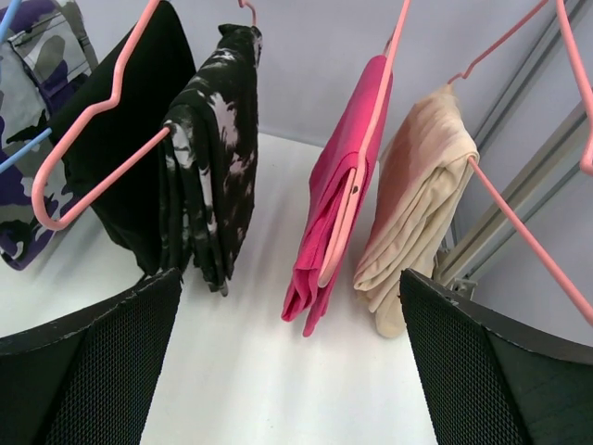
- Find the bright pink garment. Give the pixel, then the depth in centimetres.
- column 338, row 195, 29.3 cm
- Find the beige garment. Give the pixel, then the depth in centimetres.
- column 417, row 213, 33.7 cm
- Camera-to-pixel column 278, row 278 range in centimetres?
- Its depth is about 55.9 cm.
